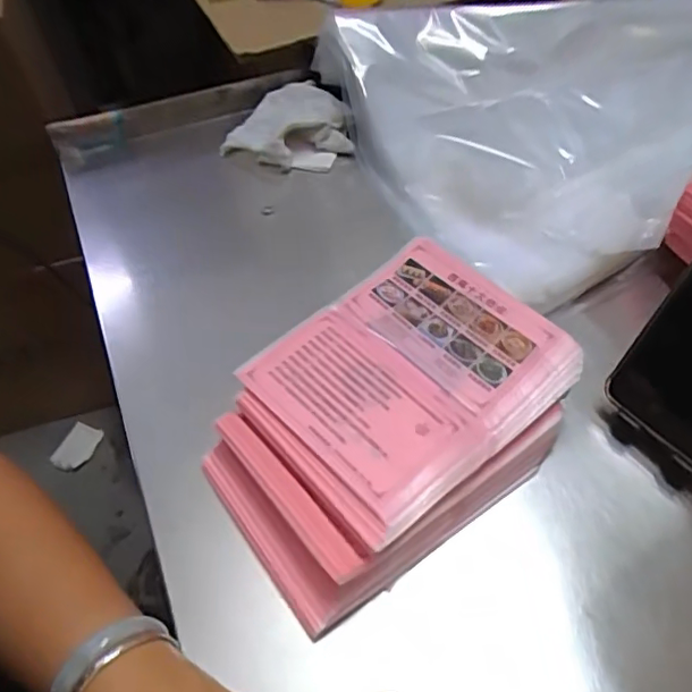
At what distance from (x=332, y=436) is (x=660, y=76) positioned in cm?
45.3

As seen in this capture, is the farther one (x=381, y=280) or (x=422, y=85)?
(x=422, y=85)

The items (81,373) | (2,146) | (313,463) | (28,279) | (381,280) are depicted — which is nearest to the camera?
(313,463)

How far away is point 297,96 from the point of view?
1.985 ft

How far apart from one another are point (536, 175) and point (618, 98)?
5.50 inches

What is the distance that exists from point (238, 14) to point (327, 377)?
0.485 meters

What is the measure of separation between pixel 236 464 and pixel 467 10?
0.474 metres

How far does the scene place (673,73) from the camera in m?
0.560

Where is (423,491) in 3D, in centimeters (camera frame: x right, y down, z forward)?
(4.0, 7.5, 32.4)

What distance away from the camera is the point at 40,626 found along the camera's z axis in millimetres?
334

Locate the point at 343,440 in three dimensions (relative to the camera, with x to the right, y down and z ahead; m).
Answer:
(-0.002, 0.051, 0.342)

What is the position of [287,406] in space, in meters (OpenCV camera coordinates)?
(-0.033, 0.035, 0.360)

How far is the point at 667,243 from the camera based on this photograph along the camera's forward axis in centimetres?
46.8

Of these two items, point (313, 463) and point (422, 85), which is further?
point (422, 85)

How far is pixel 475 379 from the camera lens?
37.4 cm

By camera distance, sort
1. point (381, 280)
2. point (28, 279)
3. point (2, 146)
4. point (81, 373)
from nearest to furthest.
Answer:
point (381, 280), point (2, 146), point (28, 279), point (81, 373)

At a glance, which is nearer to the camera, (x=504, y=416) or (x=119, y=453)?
(x=504, y=416)

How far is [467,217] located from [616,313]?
0.135 metres

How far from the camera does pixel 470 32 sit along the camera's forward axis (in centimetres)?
58.1

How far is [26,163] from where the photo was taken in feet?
2.723

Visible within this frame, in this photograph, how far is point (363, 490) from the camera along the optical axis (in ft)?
1.064

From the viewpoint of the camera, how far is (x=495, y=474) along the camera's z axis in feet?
1.158

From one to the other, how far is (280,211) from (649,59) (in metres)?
0.357
